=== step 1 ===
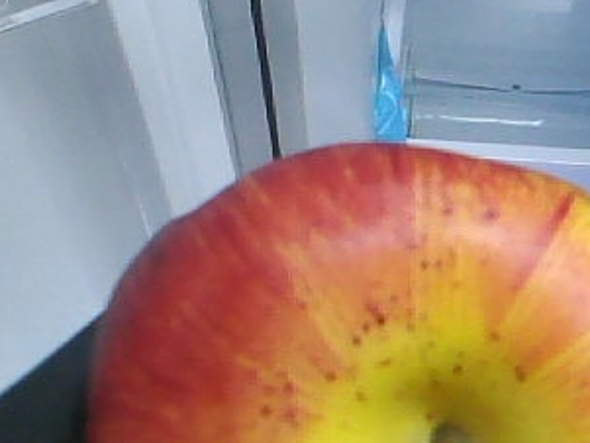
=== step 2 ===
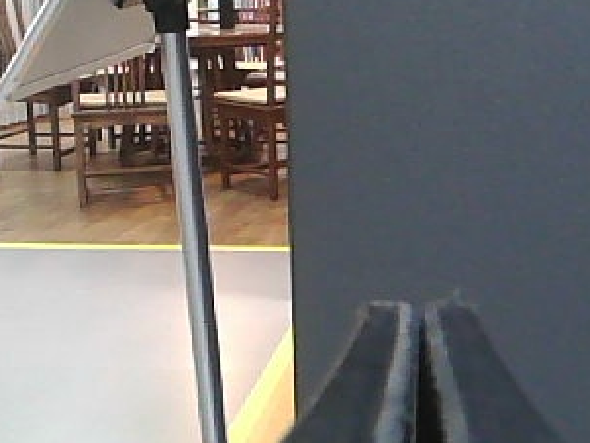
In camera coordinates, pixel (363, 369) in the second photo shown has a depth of 10 cm.
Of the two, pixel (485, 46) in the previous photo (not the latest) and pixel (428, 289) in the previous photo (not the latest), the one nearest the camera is pixel (428, 289) in the previous photo (not the latest).
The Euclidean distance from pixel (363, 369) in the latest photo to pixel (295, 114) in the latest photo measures 42 cm.
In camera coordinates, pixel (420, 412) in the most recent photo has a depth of 10 cm.
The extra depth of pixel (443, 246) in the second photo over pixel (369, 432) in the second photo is 46 cm.
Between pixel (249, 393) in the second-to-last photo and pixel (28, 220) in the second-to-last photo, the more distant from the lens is pixel (28, 220) in the second-to-last photo.
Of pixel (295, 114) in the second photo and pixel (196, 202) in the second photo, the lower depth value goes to pixel (295, 114) in the second photo.
